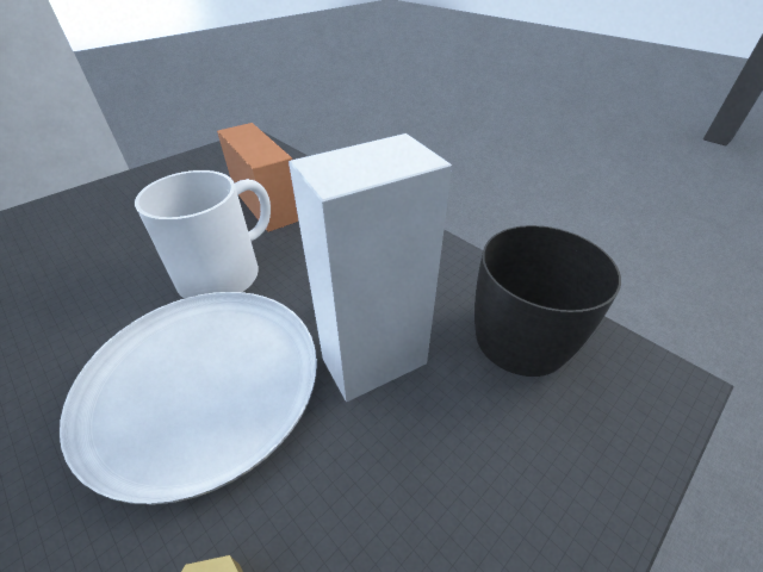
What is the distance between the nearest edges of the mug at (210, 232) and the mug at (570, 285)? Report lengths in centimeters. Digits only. 21
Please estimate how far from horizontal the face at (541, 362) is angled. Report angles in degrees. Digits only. 81
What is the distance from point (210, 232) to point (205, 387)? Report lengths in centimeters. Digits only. 12
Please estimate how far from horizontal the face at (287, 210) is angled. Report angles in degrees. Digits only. 90
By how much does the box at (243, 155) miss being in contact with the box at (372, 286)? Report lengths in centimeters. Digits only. 19
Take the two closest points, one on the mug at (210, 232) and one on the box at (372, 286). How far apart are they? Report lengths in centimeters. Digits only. 12
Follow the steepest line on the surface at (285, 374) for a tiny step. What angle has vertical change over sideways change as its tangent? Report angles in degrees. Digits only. 0
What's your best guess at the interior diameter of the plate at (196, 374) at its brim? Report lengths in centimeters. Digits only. 17
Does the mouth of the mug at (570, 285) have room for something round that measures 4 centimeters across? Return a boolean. true
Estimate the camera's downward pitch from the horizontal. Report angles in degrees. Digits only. 44
